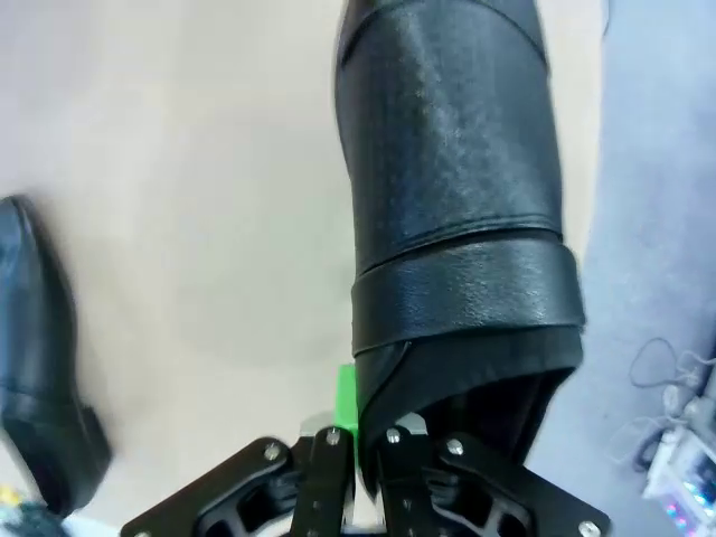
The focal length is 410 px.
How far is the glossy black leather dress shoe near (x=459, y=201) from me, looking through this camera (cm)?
9.7 cm.
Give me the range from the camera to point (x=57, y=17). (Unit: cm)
18.9 cm.
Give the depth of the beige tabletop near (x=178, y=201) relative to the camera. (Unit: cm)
24.3 cm.
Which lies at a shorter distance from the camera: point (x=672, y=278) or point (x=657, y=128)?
Point (x=657, y=128).
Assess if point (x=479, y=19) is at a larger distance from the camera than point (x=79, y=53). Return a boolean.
False
